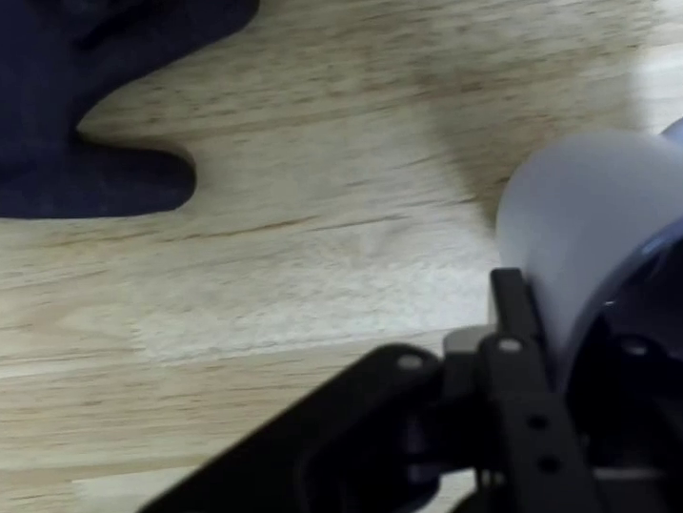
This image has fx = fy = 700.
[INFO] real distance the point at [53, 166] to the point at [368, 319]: 134 millimetres.
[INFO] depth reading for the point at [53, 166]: 270 millimetres.
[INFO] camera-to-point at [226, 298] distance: 297 millimetres.
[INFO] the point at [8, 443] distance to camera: 334 millimetres.
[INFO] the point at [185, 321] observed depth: 302 millimetres.
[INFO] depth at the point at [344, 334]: 296 millimetres.
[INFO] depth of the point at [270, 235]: 285 millimetres.
